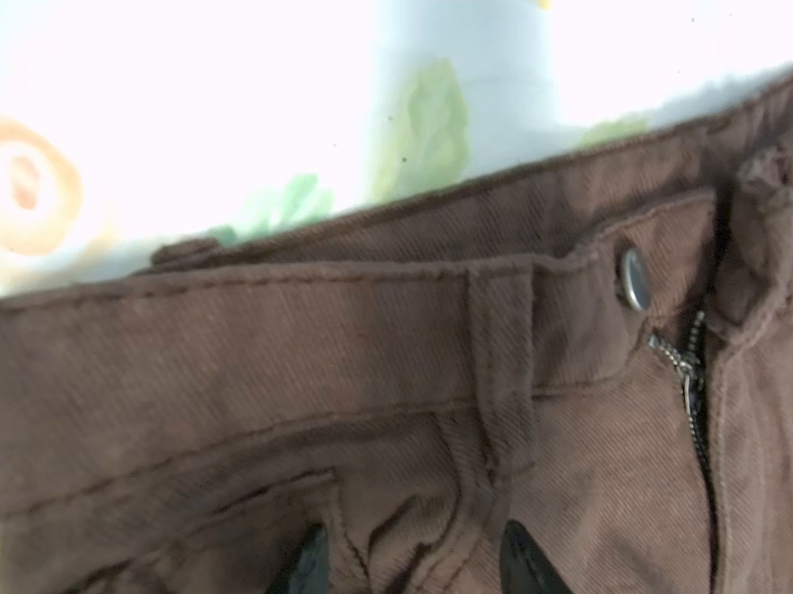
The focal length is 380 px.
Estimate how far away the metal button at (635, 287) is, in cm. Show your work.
True size ≈ 1.8 cm
Edge pixels: (627, 249), (640, 311)
Size in pixels = √((640 − 627)² + (311 − 249)²) = 63 px
Distance from the camera = focal length × true size / size in pixels = 380 × 1.8 / 63 = 10.9 cm
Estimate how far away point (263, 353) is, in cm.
8.5
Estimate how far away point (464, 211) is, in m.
0.102
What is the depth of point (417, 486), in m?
0.097
